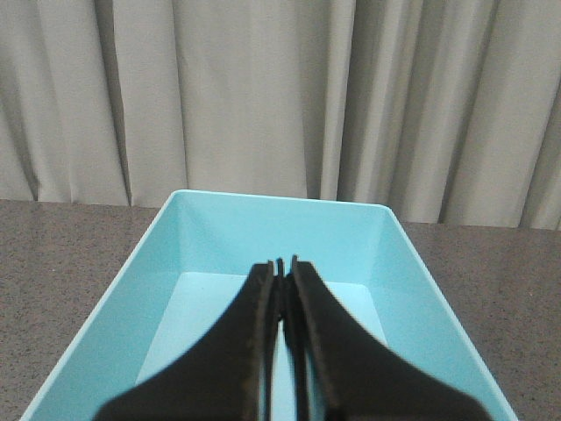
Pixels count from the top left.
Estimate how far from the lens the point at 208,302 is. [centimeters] 45.1 cm.
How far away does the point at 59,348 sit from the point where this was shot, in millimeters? 379 mm.
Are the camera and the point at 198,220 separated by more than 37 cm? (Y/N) Y.
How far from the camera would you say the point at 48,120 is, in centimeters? 61.7 cm.
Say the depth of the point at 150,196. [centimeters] 65.5 cm.
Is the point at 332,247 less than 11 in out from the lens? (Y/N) N.
